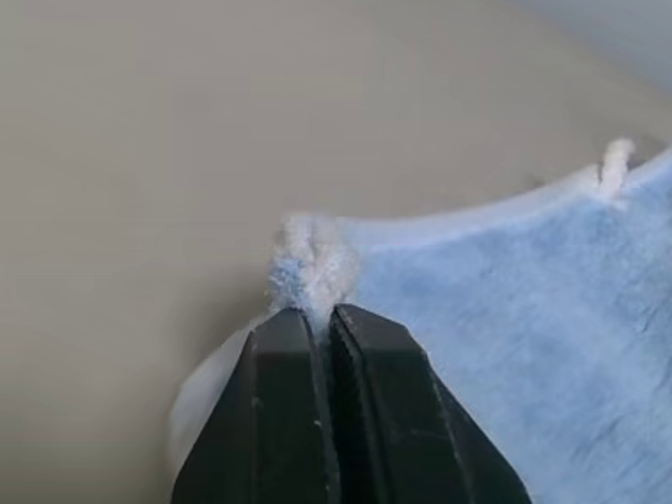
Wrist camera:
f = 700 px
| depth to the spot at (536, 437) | 12 cm |
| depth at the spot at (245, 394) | 7 cm |
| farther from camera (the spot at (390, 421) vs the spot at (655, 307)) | The spot at (655, 307) |
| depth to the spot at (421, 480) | 6 cm |
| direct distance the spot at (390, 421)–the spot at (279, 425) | 1 cm |
